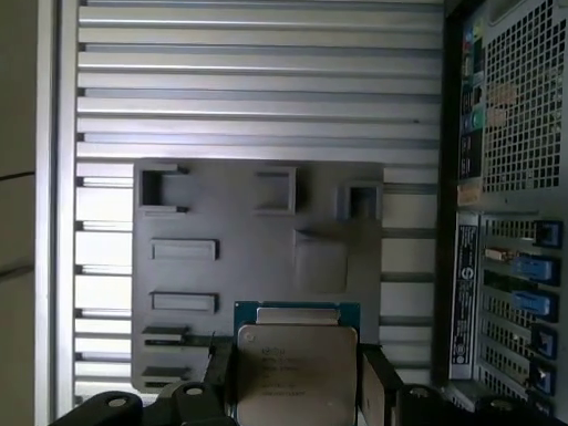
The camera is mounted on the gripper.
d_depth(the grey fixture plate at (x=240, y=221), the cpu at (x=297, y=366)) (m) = 0.226
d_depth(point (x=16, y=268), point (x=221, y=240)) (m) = 0.310
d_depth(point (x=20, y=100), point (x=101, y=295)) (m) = 0.803
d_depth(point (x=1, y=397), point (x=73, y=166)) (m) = 0.818
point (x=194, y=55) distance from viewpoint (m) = 0.386
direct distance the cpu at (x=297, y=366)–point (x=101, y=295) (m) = 0.285
